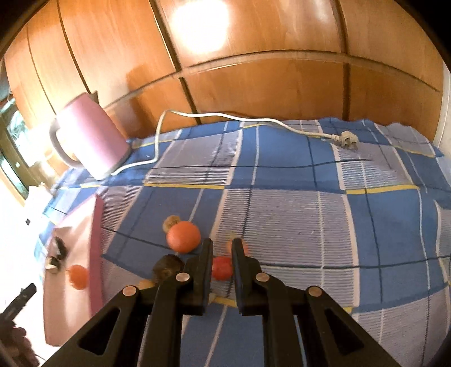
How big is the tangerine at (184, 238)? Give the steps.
True span ~ 3.6 cm
Endpoints: (175, 223), (191, 251)
Span in the image = sqrt((191 - 175)**2 + (251 - 223)**2) = 32 px
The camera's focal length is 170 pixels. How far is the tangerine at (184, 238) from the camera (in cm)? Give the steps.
Depth = focal length * true span / span in the image = 170 * 3.6 / 32 = 19.1 cm
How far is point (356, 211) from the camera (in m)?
0.173
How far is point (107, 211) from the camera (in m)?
0.295
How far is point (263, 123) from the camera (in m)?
0.322
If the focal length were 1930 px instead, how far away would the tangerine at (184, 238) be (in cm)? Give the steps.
Depth = focal length * true span / span in the image = 1930 * 3.6 / 32 = 217.1 cm
